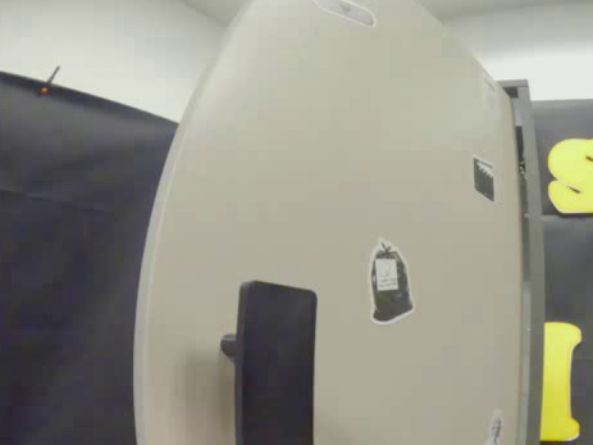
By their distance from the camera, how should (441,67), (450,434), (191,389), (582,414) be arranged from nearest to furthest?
(191,389) < (450,434) < (441,67) < (582,414)

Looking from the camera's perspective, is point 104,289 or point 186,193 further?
point 104,289

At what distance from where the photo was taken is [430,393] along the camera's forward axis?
0.235 meters

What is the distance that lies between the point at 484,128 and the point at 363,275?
10.10 inches

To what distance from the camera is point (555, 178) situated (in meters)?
0.844

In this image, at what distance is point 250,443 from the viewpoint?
13.1 cm

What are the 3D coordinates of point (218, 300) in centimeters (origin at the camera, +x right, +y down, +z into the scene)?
(-3.4, 3.5, 17.0)

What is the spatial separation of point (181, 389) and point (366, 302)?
0.390 ft

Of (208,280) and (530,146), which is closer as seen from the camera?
(208,280)

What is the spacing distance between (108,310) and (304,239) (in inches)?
22.57

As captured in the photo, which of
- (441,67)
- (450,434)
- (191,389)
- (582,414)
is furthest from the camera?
(582,414)

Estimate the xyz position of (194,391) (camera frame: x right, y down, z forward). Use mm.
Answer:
(-45, 72, 150)

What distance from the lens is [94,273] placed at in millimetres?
668

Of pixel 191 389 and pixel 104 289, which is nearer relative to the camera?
pixel 191 389

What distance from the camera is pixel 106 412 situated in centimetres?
57.0

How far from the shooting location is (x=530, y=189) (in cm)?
38.6

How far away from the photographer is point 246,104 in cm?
20.9

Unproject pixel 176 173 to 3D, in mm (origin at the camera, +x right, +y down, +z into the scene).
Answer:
(-54, -26, 177)

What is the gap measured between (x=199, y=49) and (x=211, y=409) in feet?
6.910

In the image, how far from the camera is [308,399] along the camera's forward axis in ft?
0.504

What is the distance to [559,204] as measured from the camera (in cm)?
80.9

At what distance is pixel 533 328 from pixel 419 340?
168 mm

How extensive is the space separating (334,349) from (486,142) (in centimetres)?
29.0
